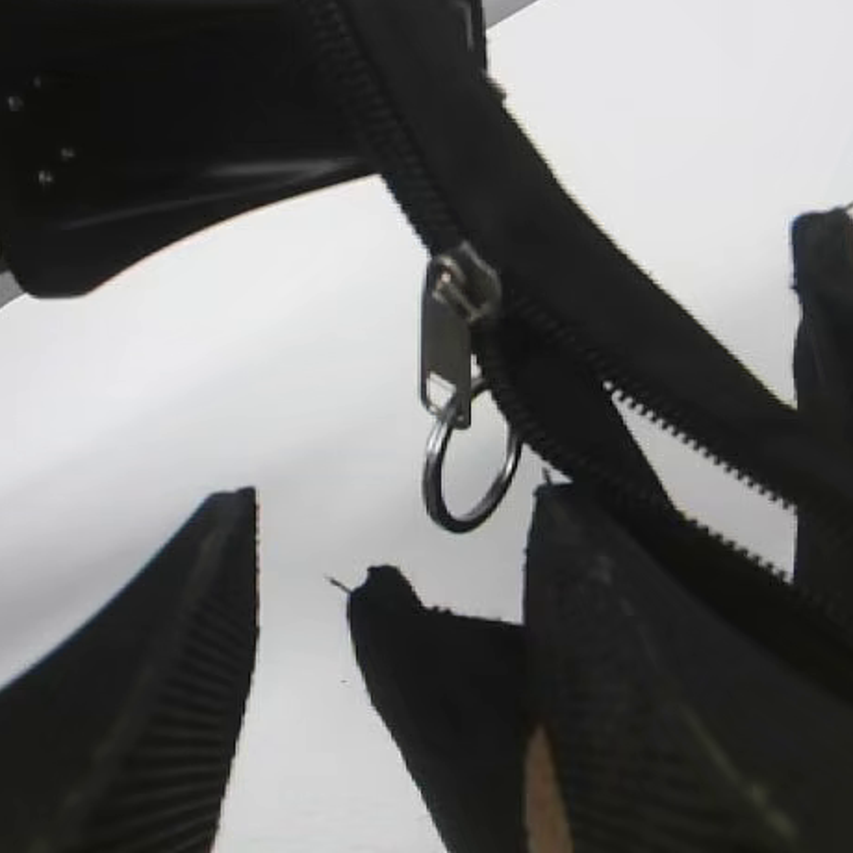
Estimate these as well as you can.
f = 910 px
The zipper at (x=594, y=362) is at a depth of 11.5 cm.
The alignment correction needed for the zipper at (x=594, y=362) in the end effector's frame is 2.6 cm to the right and 2.7 cm up.
